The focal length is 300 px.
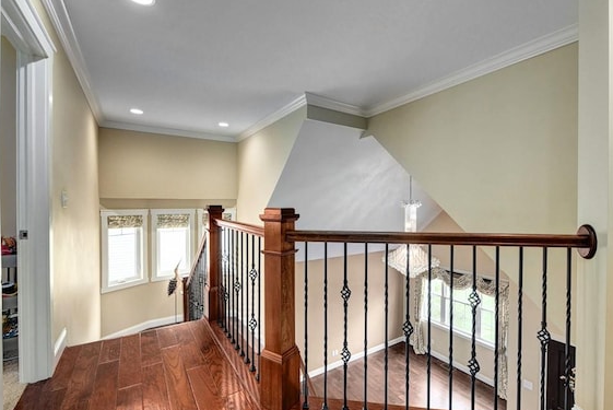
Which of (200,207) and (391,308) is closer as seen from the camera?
(200,207)

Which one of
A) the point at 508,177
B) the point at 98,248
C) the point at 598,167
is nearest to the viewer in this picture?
the point at 598,167

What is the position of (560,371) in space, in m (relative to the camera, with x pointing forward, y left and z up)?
(3.59, -3.16, -2.06)

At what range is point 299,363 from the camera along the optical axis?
1701mm

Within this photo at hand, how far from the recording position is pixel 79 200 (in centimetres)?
311

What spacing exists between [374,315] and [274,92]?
226 inches

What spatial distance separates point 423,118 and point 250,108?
7.03ft

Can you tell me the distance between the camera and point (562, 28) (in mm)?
2042

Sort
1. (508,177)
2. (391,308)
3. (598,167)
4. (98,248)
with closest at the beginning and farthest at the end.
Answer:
(598,167)
(508,177)
(98,248)
(391,308)

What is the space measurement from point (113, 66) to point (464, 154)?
338 centimetres

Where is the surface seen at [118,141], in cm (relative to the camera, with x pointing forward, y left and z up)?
(491, 300, 102)

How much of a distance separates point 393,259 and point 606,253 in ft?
11.2

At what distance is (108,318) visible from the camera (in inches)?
199

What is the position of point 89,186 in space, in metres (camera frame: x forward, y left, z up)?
(3.78, 2.66, 0.23)

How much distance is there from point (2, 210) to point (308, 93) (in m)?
2.87

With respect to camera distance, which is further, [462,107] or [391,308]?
[391,308]

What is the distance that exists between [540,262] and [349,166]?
2.67 m

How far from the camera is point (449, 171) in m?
2.93

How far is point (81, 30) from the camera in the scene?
2.25m

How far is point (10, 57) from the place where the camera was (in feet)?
7.84

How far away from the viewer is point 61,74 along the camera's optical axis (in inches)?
91.4

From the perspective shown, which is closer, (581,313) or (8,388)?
(581,313)

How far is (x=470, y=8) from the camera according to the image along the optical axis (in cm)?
188
